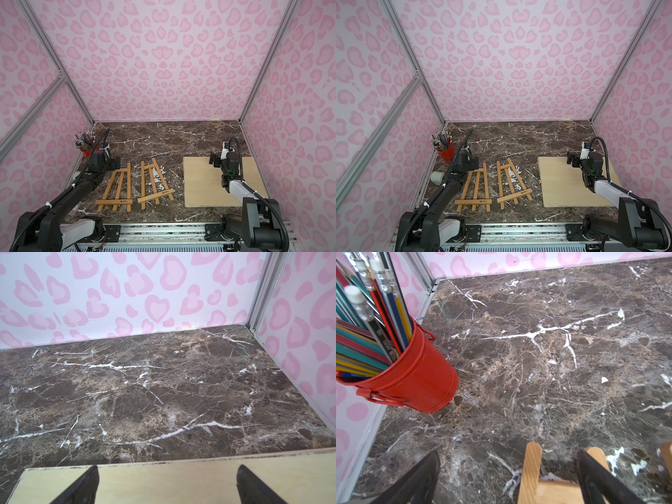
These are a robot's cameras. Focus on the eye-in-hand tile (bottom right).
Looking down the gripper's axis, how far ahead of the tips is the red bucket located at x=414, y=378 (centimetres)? Roughly 8.7 centimetres ahead of the tips.
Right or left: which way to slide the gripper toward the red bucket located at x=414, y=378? Left.
